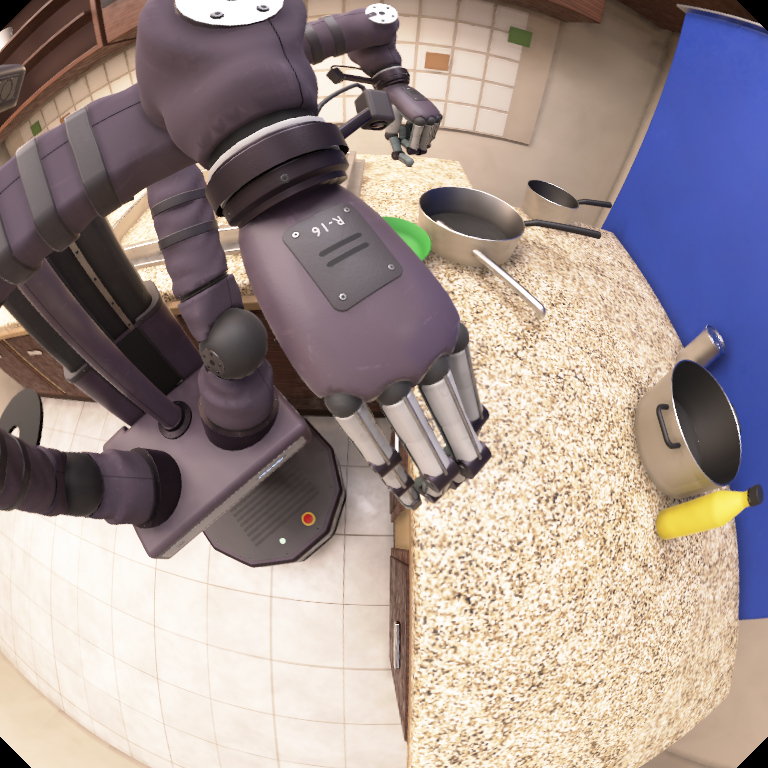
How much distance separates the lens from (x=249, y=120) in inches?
3.13

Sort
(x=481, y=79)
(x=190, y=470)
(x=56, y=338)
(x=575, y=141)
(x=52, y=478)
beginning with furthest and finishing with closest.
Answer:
(x=575, y=141), (x=481, y=79), (x=190, y=470), (x=56, y=338), (x=52, y=478)

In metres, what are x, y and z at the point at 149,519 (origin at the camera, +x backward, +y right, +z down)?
(-0.444, -0.448, 0.259)

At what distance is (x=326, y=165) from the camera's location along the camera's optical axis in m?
0.097

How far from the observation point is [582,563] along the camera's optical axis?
35.9 centimetres

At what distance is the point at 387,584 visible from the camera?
1.084 metres

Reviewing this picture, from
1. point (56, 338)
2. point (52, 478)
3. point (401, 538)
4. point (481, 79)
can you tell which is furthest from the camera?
point (481, 79)

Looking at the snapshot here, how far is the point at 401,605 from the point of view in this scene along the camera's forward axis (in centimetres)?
55.8

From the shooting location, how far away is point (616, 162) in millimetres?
1277

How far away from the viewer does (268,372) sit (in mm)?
544

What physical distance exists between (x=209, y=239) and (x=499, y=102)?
1.742 metres

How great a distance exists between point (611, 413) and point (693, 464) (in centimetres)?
19.6

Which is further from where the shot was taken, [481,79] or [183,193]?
[481,79]

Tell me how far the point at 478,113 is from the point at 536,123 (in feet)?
1.173

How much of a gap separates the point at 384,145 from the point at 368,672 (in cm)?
257.8

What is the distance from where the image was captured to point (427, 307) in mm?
124

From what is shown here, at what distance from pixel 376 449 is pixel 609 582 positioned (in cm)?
50.4

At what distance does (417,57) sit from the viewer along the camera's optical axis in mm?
943

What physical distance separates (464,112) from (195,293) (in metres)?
1.721

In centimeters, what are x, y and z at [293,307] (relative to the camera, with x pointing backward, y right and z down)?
(-10.8, -3.3, -2.8)

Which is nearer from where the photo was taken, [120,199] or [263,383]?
[120,199]

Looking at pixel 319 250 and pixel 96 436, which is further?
pixel 96 436

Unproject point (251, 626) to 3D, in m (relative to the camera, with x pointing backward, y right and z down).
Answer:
(-0.948, -0.549, 1.005)
